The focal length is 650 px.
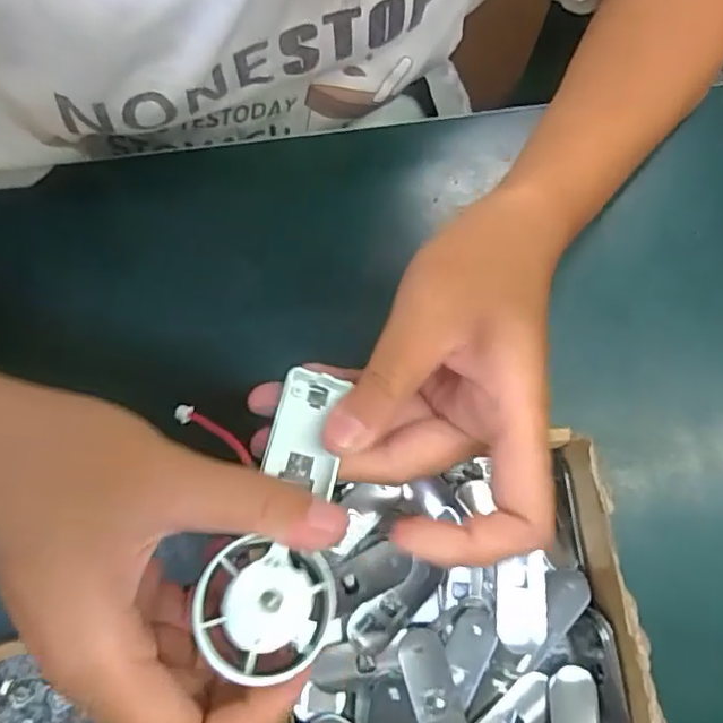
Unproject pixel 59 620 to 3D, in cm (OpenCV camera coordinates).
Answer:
(-7.7, 6.5, 17.1)

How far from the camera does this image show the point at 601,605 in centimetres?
26.9

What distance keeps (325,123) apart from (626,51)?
0.583ft

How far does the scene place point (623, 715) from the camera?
259mm

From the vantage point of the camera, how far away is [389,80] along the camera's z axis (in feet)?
1.172

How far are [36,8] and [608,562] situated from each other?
0.299 meters

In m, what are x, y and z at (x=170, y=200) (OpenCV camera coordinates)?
(-0.121, -0.102, 0.403)

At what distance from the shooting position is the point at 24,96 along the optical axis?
271mm

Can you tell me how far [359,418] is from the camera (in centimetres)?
21.3

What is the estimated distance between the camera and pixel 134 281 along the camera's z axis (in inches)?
15.71

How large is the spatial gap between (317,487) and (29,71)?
0.663 ft

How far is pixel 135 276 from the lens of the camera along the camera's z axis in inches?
15.71

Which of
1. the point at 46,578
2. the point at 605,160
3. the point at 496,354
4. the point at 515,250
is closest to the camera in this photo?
the point at 46,578

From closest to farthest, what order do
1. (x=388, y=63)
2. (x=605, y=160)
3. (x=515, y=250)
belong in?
(x=515, y=250) → (x=605, y=160) → (x=388, y=63)

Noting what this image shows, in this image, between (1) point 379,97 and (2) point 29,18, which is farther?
(1) point 379,97

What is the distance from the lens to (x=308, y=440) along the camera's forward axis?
0.731 feet

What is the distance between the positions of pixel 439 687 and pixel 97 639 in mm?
156

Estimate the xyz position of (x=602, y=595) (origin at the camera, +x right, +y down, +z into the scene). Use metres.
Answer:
(0.096, 0.093, 0.266)

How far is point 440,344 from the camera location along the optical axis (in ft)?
0.692

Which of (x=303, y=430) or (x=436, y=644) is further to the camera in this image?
(x=436, y=644)

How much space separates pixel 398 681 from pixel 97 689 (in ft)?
0.465

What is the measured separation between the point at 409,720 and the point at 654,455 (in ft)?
0.527

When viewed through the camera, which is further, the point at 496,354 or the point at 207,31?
the point at 207,31
